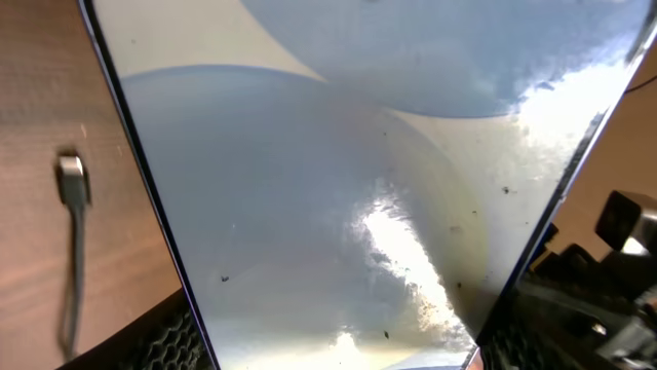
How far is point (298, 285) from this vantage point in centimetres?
8.2

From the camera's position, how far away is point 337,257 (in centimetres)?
7.7

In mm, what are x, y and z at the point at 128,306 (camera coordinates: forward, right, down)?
(244, -148, 89)

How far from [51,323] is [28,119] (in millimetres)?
145

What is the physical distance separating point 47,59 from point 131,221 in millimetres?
101

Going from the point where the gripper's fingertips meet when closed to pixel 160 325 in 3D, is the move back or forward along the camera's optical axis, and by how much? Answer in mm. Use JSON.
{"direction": "back", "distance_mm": 25}

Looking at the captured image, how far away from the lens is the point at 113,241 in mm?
197

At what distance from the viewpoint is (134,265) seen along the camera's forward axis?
22.2 centimetres

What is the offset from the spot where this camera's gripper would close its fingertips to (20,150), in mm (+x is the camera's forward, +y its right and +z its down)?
(41, -127, -48)

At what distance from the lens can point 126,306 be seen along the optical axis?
24.3 cm

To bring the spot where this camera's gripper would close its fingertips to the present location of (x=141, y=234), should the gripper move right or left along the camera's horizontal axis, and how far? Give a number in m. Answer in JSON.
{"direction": "left", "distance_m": 0.118}

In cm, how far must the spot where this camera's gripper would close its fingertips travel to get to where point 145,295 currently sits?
21.1

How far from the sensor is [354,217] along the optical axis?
7.1 cm

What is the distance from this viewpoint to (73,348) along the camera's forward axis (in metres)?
0.23

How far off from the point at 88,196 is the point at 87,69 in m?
0.07

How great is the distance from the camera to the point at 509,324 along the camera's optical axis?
7.4 cm

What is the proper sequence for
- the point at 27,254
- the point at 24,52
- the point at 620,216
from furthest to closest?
1. the point at 620,216
2. the point at 27,254
3. the point at 24,52

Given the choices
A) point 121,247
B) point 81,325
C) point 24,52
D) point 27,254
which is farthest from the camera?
point 81,325

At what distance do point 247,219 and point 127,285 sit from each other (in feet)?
0.69

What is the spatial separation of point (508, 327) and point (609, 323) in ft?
0.66

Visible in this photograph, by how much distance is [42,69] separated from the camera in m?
0.12

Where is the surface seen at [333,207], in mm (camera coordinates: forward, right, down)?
(70, 1, 4)

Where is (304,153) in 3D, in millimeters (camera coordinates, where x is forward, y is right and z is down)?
(63, -5, -6)

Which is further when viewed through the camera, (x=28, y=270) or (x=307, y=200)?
(x=28, y=270)

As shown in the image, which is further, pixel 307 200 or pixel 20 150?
pixel 20 150
